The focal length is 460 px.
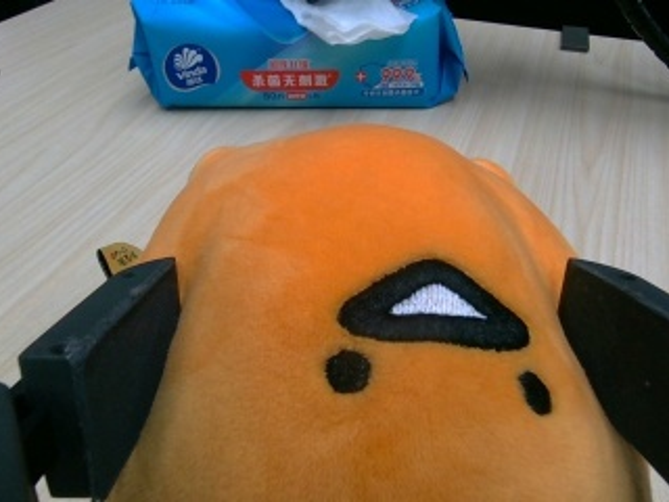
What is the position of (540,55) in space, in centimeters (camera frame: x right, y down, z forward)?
(16.1, -15.3, 35.5)

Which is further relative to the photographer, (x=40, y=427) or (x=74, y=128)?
(x=74, y=128)

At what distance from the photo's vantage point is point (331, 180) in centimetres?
8.9

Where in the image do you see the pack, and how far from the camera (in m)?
(293, 53), 0.272 m

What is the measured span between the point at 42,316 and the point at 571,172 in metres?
0.273

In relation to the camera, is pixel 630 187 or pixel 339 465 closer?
pixel 339 465

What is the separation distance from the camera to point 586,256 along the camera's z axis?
20.8 cm

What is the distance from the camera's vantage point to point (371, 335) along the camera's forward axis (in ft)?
0.246

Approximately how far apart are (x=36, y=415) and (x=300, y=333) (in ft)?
0.126

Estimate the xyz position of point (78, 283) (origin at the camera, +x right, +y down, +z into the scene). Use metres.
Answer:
(-0.116, 0.015, 0.202)

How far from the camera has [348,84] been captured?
0.286m

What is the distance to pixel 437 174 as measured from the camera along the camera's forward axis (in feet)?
0.306

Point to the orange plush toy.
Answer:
(356, 241)

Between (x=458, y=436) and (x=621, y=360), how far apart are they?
3.5 centimetres

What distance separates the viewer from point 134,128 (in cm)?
29.4

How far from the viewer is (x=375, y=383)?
0.071m

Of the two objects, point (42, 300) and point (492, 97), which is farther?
point (492, 97)

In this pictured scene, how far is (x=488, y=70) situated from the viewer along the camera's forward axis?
341 mm

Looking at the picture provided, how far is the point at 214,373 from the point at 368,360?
26 mm
